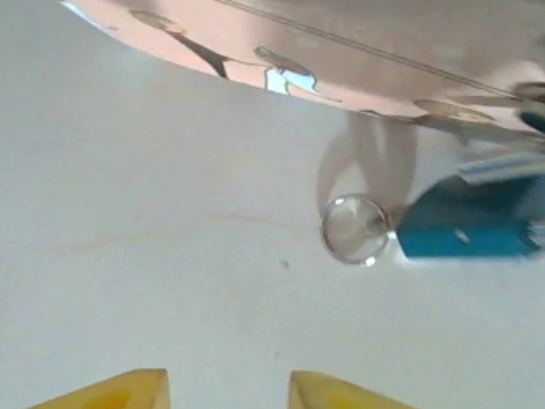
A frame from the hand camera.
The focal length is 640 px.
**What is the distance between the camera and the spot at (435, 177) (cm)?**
~14.0 centimeters

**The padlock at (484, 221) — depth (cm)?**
~11.3 centimeters

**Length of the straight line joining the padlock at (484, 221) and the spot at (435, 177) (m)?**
~0.029 meters

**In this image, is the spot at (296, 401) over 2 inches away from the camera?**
Yes

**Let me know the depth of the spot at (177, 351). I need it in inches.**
~6.0 inches

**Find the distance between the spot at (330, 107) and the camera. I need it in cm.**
~14.9 centimeters

